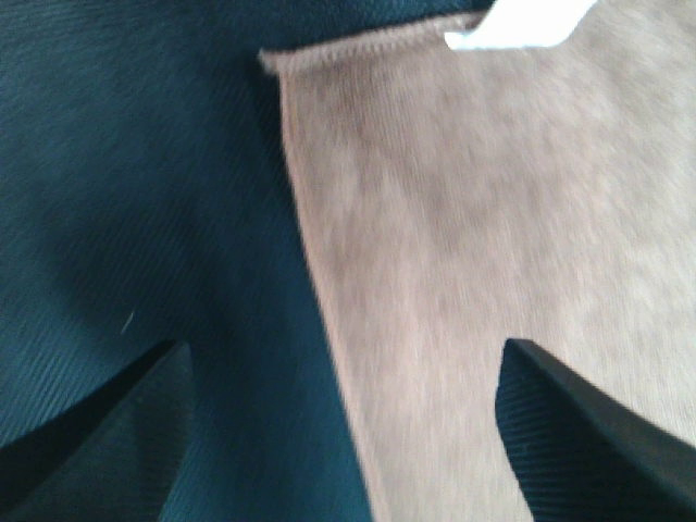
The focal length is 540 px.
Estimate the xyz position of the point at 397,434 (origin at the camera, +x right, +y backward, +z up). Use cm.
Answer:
(1.7, -18.2, -6.7)

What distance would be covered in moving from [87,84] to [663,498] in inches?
5.78

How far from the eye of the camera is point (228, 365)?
0.165 metres

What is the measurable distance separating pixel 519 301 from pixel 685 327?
6.7 centimetres

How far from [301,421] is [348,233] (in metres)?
0.063

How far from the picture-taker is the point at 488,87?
15.9 cm

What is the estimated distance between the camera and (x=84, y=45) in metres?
0.137

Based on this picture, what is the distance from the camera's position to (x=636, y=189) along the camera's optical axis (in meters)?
0.177

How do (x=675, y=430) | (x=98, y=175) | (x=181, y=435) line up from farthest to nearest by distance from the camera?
1. (x=675, y=430)
2. (x=98, y=175)
3. (x=181, y=435)

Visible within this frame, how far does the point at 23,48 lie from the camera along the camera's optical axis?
135 millimetres

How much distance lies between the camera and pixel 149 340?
0.158 meters

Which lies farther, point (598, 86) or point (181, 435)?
point (598, 86)

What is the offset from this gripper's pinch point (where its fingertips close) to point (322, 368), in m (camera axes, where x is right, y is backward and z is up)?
(-0.007, -0.050, -0.010)

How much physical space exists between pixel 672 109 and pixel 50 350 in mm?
202

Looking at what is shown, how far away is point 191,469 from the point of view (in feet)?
0.562

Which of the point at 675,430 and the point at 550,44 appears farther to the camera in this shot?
the point at 675,430

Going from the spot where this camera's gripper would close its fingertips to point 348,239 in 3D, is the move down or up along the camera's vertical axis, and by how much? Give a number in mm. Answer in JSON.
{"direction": "up", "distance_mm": 31}

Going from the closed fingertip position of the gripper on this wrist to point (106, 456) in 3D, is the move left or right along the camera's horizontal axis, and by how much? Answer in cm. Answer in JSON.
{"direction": "left", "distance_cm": 3.5}

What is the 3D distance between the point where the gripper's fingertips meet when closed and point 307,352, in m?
0.049

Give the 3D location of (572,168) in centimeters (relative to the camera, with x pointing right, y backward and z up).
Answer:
(7.2, -17.1, 2.2)

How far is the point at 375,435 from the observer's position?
18.0 cm

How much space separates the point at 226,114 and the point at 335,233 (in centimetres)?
4.6

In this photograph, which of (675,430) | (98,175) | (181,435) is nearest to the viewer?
(181,435)

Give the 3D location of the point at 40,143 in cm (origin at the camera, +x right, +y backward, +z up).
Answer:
(-7.9, -14.1, 2.5)

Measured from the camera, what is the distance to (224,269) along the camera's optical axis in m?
0.157

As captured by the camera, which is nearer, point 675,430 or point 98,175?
point 98,175

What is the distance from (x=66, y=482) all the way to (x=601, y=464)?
7.3 cm
